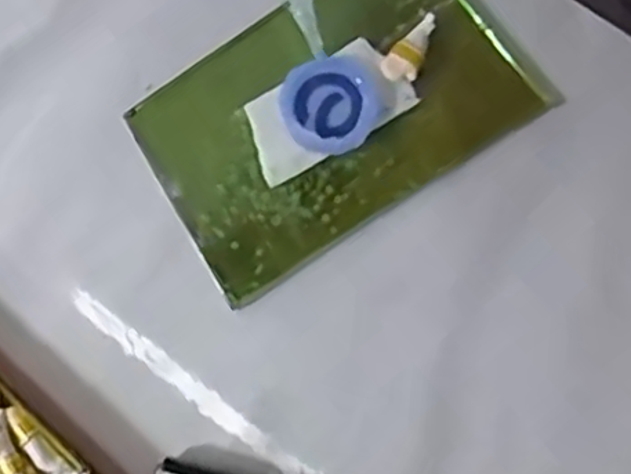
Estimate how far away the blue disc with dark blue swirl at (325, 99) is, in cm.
23.1
